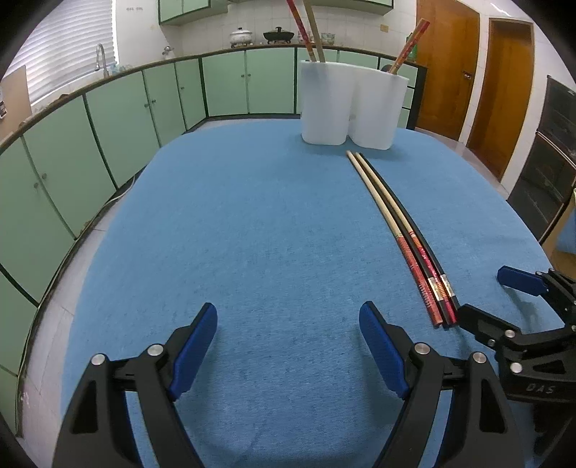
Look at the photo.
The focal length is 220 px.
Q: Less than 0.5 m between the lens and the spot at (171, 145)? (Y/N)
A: Y
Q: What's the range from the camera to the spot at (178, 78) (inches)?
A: It's 50.1 in away.
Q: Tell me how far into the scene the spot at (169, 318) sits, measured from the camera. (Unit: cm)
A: 12.6 cm.
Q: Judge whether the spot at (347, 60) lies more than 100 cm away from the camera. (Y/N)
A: Y
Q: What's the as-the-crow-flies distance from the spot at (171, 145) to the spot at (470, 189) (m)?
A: The distance is about 0.491 m.
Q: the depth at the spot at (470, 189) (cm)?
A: Around 24.2 cm.
